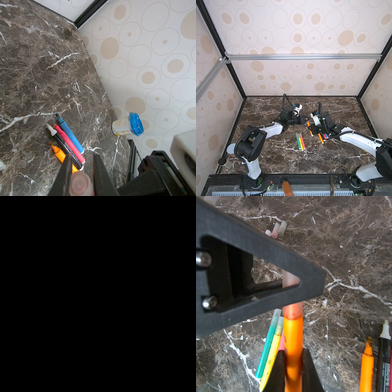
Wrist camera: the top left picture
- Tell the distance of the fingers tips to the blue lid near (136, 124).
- 41.0 centimeters.
